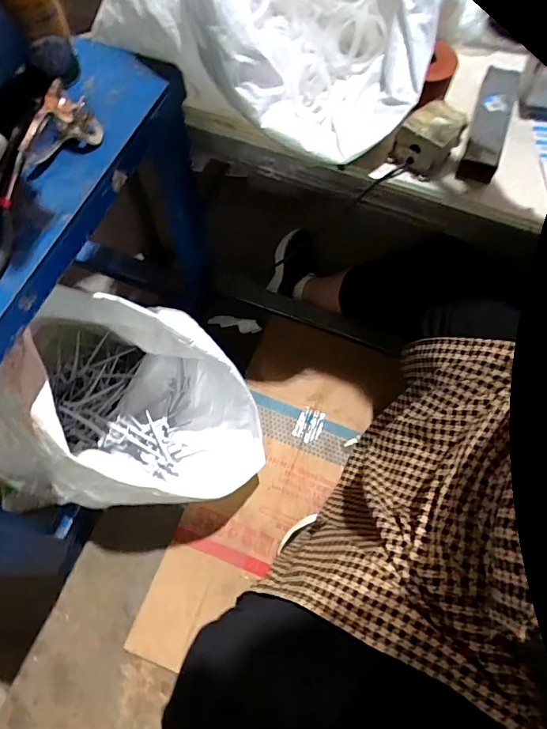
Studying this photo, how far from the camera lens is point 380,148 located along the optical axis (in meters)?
0.600

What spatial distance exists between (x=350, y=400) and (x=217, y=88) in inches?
23.86

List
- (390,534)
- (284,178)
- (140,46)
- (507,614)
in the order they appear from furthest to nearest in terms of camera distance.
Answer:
1. (284,178)
2. (140,46)
3. (390,534)
4. (507,614)

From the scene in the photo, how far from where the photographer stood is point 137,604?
0.794 meters

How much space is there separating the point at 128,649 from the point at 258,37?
2.934ft

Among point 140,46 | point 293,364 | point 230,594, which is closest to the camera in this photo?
point 140,46

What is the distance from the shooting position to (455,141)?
2.031 feet

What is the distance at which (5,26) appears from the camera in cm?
47.3

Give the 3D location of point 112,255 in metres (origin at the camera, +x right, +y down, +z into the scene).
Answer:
(-0.354, -0.239, 1.020)

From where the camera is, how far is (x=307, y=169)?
0.638 metres

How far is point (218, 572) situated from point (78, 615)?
0.790ft

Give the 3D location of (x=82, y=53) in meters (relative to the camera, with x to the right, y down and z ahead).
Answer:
(-0.234, -0.381, 0.568)

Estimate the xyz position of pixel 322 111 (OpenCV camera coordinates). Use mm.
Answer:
(63, -325, 593)

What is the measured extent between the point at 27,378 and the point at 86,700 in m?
0.567

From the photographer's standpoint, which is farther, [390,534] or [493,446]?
[390,534]

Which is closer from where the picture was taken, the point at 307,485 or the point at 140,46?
the point at 140,46

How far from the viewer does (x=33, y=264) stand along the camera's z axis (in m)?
0.473

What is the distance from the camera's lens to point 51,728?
729 mm

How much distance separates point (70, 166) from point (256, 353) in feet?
1.751

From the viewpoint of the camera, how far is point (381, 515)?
56.4cm

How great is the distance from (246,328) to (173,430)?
274 millimetres

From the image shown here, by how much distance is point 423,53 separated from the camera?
0.593 metres
